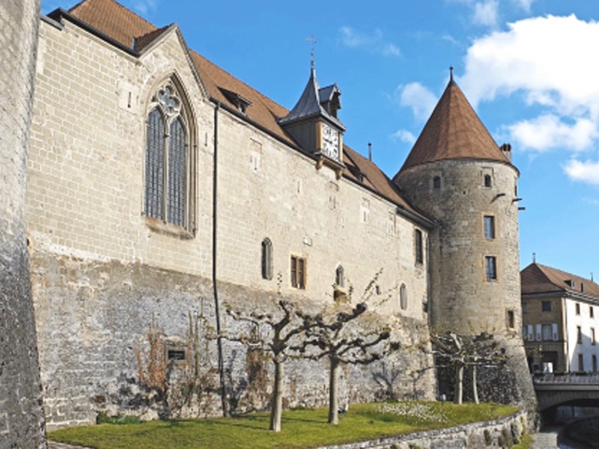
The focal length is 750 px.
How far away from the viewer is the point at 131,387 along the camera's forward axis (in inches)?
691

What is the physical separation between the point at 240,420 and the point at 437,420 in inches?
285

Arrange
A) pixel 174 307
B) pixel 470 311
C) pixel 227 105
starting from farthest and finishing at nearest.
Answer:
1. pixel 470 311
2. pixel 227 105
3. pixel 174 307

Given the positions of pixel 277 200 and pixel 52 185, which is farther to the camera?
pixel 277 200

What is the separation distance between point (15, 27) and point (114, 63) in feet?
25.2

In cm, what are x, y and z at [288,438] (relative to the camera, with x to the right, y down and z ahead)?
(-24, 481, 1685)

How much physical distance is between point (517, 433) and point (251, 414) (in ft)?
42.0

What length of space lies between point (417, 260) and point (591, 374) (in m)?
12.4

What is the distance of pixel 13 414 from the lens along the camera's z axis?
10.4m

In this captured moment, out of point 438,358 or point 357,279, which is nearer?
point 357,279

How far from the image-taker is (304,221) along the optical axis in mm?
26921

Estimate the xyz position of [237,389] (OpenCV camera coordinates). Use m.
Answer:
(-1.76, 4.70, 21.37)

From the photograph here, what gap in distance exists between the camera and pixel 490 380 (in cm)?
3572

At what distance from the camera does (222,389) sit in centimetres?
2073

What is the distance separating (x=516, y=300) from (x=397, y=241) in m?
7.66

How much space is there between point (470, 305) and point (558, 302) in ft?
66.0

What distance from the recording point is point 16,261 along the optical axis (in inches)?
437

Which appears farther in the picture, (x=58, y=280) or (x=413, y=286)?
(x=413, y=286)

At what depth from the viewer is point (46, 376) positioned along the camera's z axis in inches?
604

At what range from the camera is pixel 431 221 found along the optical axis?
122 feet

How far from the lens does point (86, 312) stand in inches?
656

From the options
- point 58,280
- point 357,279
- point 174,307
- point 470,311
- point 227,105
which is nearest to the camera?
point 58,280

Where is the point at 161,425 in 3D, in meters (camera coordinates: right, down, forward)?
(-3.10, 4.52, 16.88)
